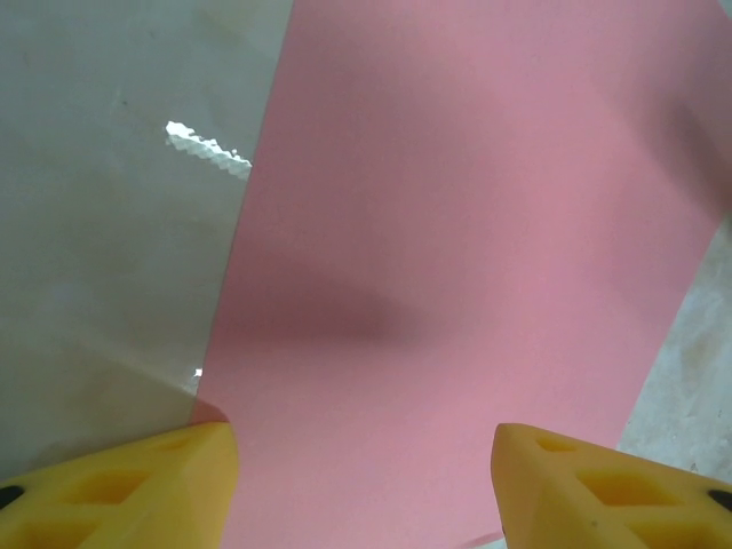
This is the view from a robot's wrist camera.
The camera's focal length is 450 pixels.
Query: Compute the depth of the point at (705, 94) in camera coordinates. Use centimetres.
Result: 14.5
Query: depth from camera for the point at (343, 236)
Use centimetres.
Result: 9.3
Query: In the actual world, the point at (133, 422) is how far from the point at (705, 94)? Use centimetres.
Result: 18.8
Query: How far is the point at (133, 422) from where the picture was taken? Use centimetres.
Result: 8.3
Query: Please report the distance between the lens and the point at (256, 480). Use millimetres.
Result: 103
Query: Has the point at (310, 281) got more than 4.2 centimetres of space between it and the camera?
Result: yes
